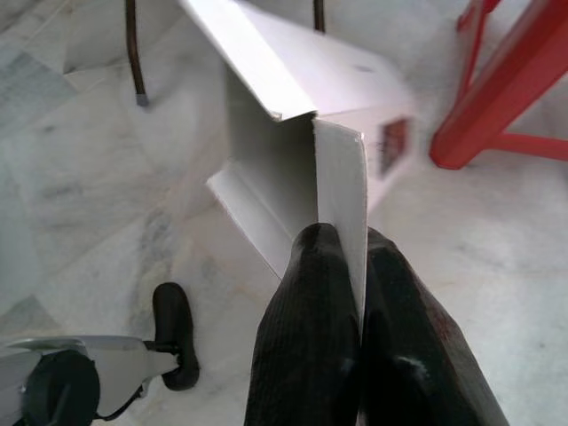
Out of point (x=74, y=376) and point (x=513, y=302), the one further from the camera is point (x=513, y=302).
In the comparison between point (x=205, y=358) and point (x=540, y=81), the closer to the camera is point (x=540, y=81).
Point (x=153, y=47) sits 34.0 in from the camera.
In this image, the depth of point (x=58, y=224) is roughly 32.4 in.
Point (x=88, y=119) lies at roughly 34.0 in from the camera.
